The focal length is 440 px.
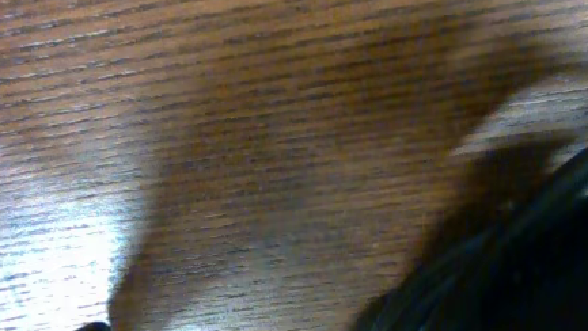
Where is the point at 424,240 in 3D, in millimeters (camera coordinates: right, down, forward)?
(26, 15, 85)

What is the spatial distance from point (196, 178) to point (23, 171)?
3.4cm

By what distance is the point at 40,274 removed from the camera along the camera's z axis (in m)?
0.099

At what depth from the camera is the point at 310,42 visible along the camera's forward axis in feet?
0.248

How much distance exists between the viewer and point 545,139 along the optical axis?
0.075 meters

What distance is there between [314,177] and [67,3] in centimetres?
5.1

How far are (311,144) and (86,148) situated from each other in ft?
0.140

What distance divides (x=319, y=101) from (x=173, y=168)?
3.1 centimetres

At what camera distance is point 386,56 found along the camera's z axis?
7.4cm

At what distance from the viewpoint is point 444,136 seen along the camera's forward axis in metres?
0.077

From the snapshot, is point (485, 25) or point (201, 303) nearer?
point (485, 25)

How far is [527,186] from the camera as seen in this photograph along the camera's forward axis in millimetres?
78

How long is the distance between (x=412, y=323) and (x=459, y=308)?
0.046 ft

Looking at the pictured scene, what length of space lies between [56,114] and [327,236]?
0.182 feet

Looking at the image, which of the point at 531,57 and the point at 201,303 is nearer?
the point at 531,57

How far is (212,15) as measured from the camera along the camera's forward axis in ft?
0.250

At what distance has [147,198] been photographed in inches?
3.51

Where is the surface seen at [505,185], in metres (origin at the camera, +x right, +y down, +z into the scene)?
(0.040, 0.004, 0.079)

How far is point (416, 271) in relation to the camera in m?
0.082

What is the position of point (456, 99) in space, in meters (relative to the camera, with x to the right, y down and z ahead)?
(0.028, -0.011, 0.075)
